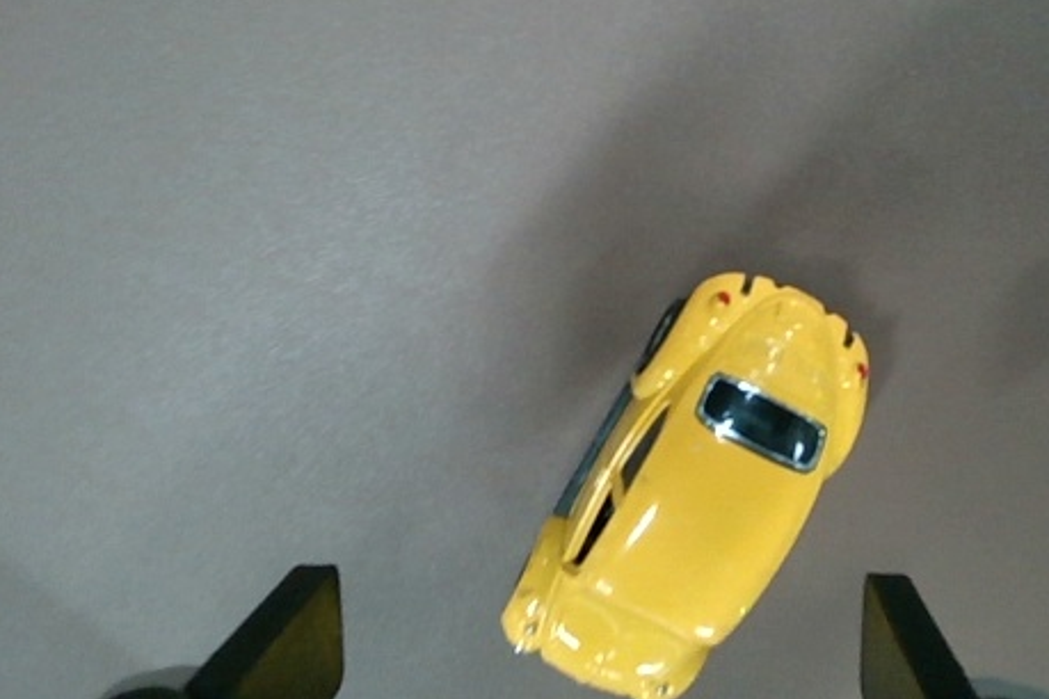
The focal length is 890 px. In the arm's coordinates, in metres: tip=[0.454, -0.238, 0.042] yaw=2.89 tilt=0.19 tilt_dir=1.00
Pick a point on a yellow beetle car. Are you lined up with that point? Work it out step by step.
Yellow beetle car: pixel (695, 499)
Where the gripper would land: (613, 567)
Offset right in the image ≈ 0.017 m
Offset up in the image ≈ 0.016 m
Image right, in the arm's axes = (cos(yaw), sin(yaw)) = (cos(2.89), sin(2.89)) = (-0.969, 0.249)
Image up, in the arm's axes = (-sin(yaw), cos(yaw)) = (-0.249, -0.969)
Move = offset right × image right + offset up × image up = 0.017 × (-0.969, 0.249) + 0.016 × (-0.249, -0.969) = (-0.020, -0.011) m
Target = tip + move = (0.454, -0.238) + (-0.020, -0.011) = (0.434, -0.249) m
Distance to move = √((-0.020)² + (-0.011)²) = 0.023 m
Lined up (within 0.02 m)? 0.023 ≥ 0.02, so no
